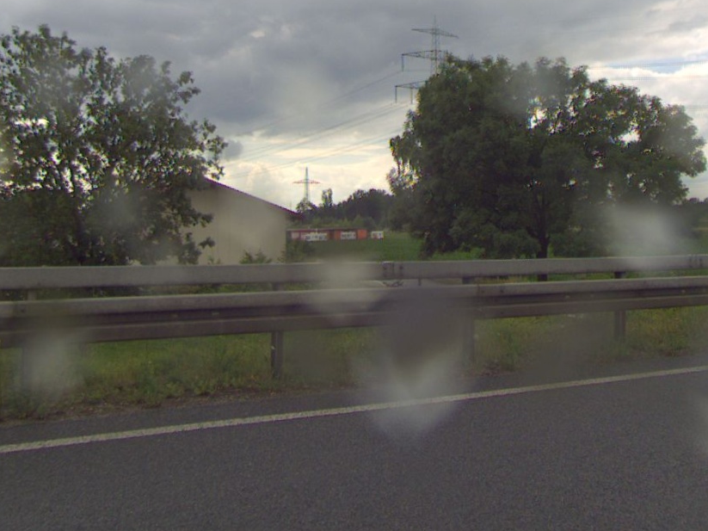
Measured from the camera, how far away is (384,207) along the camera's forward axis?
38.5 meters

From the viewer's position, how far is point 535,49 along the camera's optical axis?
36404 mm

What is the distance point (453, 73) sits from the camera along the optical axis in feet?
114

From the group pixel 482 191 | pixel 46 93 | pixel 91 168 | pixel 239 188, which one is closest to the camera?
pixel 46 93

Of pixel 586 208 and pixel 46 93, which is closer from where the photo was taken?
pixel 46 93

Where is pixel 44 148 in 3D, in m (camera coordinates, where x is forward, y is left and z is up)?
(25.57, 9.47, 3.45)

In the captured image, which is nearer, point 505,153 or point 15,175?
point 15,175

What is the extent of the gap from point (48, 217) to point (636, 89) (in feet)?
81.9

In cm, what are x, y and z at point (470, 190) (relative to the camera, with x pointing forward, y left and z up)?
(3400, -470, 291)

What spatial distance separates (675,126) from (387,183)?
1226 centimetres

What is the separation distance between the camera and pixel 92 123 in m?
28.5

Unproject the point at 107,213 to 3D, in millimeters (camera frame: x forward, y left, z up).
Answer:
(25000, 7348, 1524)

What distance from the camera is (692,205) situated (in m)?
35.5

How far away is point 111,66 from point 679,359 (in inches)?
871

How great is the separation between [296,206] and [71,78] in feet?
146

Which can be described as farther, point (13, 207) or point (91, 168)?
point (91, 168)

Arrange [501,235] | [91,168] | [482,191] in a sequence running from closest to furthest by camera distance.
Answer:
[91,168]
[501,235]
[482,191]

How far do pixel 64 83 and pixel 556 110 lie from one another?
63.9 feet

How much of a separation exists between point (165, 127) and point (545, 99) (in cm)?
1668

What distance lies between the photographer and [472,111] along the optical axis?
34336 mm

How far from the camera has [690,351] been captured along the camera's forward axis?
26.6ft

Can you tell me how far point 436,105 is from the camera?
114ft

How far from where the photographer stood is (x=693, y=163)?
114 ft
